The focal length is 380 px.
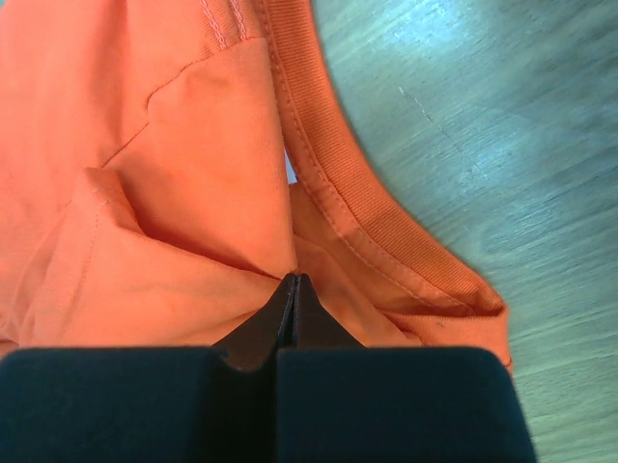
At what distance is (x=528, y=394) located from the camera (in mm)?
170

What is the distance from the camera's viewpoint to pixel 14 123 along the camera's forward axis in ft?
0.549

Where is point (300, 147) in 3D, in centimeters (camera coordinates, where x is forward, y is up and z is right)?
(14.8, 3.4, -0.4)

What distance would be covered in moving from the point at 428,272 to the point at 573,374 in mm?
80

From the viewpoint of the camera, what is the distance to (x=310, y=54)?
0.448ft

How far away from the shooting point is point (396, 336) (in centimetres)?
15.7

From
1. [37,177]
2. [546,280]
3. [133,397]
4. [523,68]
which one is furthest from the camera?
[37,177]

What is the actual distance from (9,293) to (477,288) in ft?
0.775

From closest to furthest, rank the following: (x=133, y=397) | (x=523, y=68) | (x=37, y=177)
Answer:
1. (x=133, y=397)
2. (x=523, y=68)
3. (x=37, y=177)

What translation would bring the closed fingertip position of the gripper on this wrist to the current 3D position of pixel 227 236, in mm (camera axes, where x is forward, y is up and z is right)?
(5, 18, -28)

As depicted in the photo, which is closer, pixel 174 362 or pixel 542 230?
pixel 174 362

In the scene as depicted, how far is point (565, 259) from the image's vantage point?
0.145m

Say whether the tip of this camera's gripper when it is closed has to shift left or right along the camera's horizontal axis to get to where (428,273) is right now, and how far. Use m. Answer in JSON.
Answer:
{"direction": "right", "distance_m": 0.053}

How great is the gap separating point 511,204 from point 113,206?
159mm

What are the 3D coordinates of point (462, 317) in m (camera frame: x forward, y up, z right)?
(0.152, -0.034, 0.061)

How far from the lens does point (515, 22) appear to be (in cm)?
12.1

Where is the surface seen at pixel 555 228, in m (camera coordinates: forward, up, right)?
(0.141, 0.002, 0.092)

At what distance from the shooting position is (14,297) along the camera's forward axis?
7.90 inches

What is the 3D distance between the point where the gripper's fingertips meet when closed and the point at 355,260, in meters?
0.027

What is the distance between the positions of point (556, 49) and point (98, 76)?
16.6 cm

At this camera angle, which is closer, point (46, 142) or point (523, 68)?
point (523, 68)

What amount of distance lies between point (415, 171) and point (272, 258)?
65mm

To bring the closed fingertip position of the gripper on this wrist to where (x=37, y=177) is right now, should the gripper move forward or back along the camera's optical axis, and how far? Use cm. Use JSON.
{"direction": "forward", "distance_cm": 2.3}

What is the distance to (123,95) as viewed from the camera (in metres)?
0.152

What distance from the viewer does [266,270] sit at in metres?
0.154

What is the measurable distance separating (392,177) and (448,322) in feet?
0.206

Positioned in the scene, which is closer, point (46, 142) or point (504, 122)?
point (504, 122)
